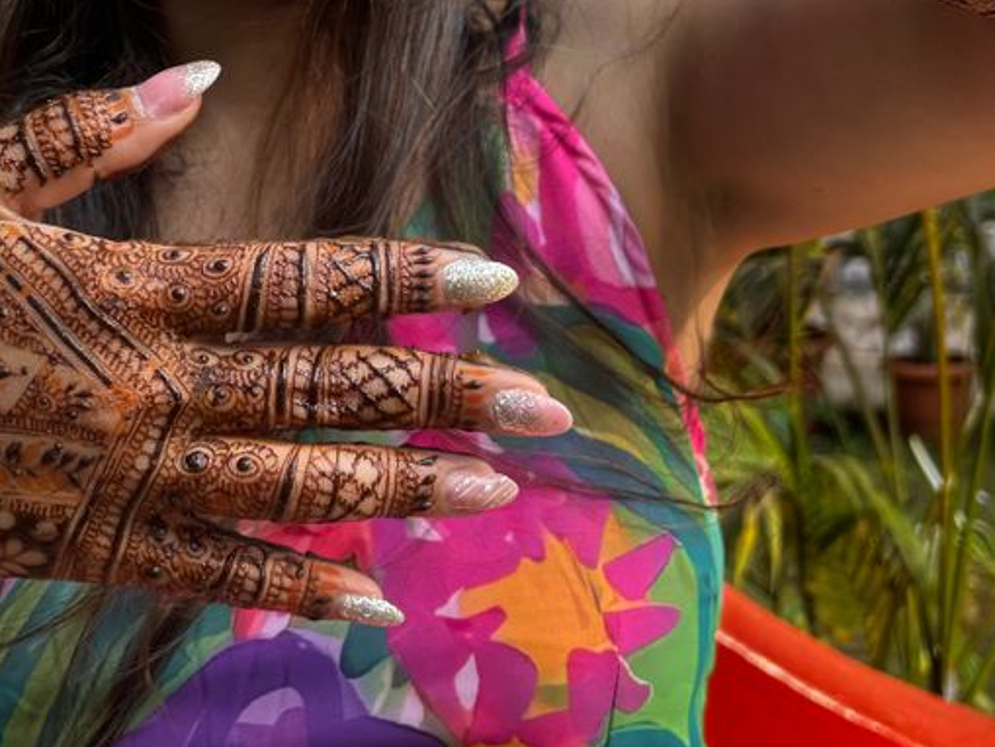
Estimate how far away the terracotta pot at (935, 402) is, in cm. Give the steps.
Opposite edges: (933, 358), (933, 450)
Actual size ≈ 30.4 cm
Size in pixels = 450 - 358 = 92 px
Focal length ≈ 1830 px
Distance from the camera = focal length * actual size / size in pixels = 1830 * 30.4 / 92 = 604.7 cm
